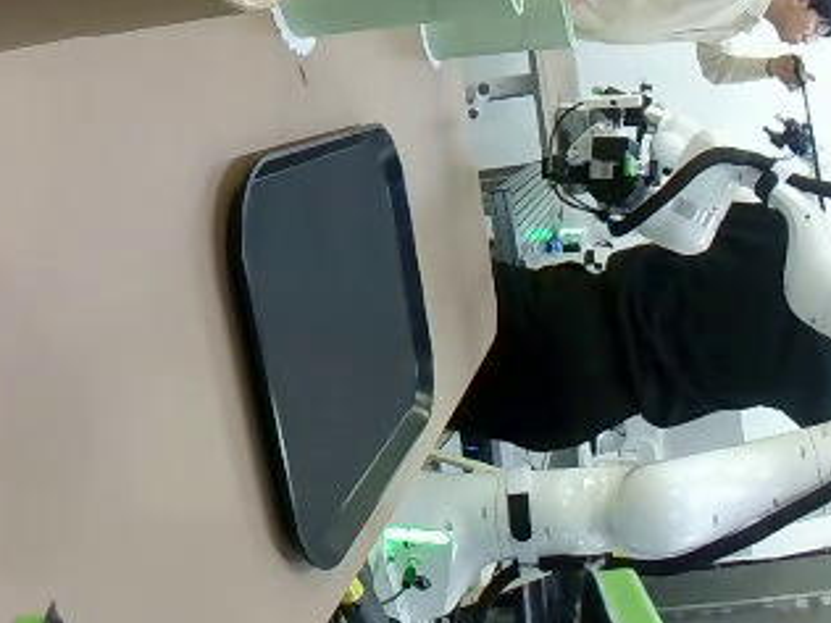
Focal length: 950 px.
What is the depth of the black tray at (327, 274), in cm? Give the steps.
True size ≈ 26.6 cm
Opposite edges: (304, 143), (367, 521)
Apparent size = sqrt((367 - 304)^2 + (521 - 143)^2) = 383 px
Depth = focal length * true size / apparent size = 950 * 26.6 / 383 = 66.0 cm
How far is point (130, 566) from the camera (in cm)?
40.4
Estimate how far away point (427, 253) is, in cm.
95.3
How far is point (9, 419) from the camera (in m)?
0.342
